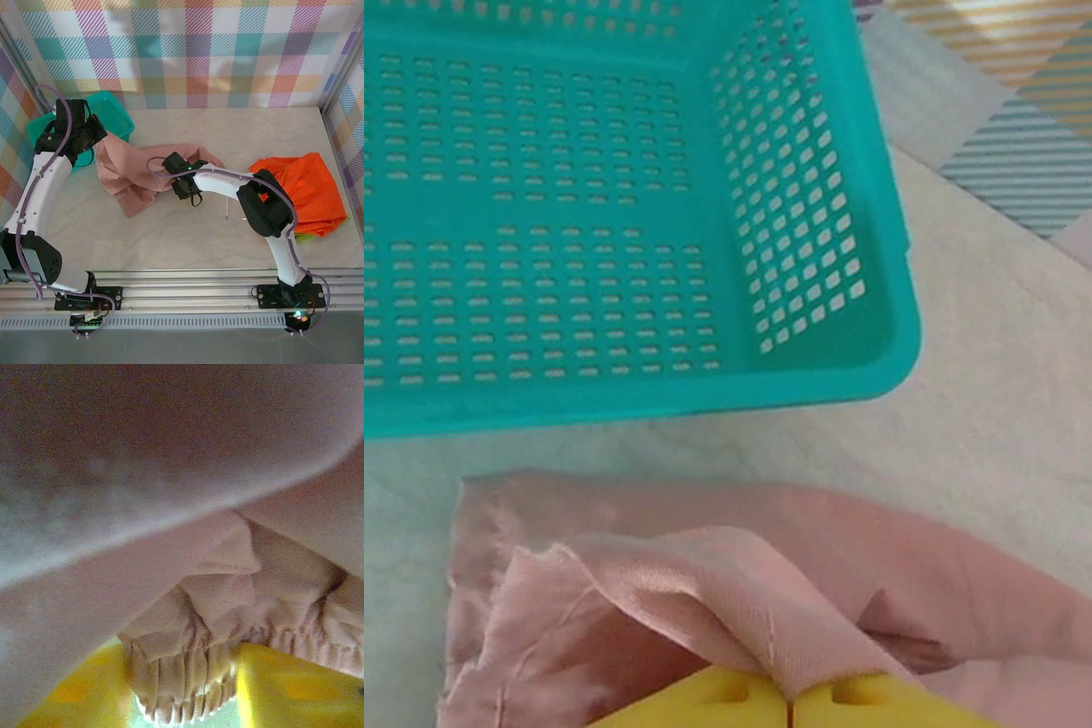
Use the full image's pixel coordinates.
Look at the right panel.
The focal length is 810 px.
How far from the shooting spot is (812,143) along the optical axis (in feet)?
1.21

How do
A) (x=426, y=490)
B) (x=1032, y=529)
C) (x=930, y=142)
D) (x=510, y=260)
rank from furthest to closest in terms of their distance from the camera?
1. (x=930, y=142)
2. (x=1032, y=529)
3. (x=510, y=260)
4. (x=426, y=490)

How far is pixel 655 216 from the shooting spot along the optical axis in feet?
1.37

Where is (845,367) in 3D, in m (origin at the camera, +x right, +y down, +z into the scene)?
(0.045, 0.001, 0.305)

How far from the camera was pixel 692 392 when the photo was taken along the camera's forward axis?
0.918 ft

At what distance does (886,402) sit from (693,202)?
14.7 cm

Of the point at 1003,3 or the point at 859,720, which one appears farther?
the point at 1003,3

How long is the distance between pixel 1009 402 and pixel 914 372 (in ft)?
0.21

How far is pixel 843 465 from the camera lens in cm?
40.9

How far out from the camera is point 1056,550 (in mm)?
434

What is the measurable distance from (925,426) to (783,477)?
0.09 metres

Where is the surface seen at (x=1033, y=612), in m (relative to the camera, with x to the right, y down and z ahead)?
(0.155, 0.126, 0.390)

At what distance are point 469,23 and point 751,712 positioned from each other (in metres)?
0.41

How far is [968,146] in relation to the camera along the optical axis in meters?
0.47

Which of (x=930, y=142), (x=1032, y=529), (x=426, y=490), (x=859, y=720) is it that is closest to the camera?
(x=859, y=720)

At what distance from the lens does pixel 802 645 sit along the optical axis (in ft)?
0.27

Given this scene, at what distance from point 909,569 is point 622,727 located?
13.10 inches

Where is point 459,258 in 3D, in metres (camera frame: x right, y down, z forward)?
(-0.122, -0.048, 0.376)

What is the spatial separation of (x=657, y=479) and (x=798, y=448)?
0.07 m

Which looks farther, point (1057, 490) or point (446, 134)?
point (1057, 490)

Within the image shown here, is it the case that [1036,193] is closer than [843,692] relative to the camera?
No

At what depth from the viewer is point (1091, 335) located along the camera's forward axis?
19.63 inches

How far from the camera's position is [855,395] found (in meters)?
0.30
